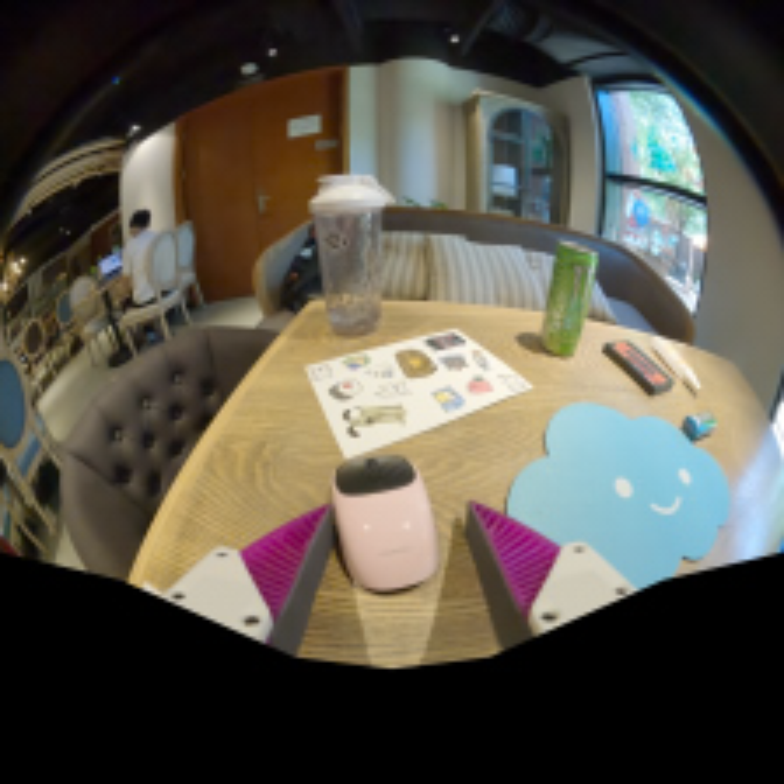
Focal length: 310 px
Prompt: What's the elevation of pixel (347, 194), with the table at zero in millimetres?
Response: 193 mm

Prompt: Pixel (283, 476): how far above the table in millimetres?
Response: 0 mm

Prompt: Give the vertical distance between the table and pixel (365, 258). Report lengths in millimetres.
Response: 110 mm

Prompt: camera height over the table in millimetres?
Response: 193 mm

